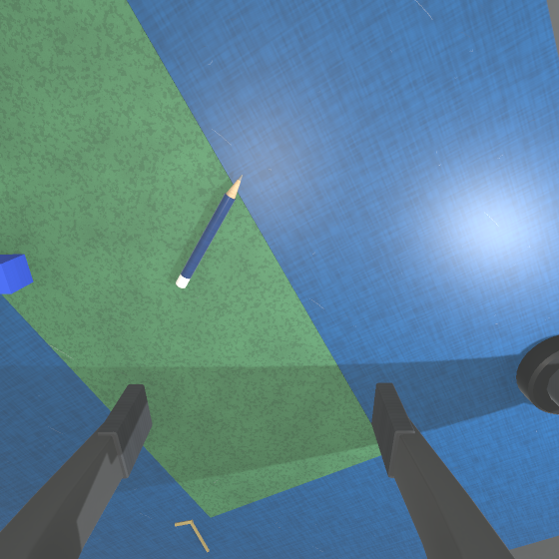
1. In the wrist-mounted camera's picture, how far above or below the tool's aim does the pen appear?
2 cm up
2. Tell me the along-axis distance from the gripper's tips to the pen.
about 18 cm
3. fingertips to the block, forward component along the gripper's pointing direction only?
about 17 cm
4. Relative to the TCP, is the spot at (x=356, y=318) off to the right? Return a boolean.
true
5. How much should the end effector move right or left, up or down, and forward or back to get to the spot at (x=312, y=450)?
5 cm right, 25 cm down, 19 cm forward
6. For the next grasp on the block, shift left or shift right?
left
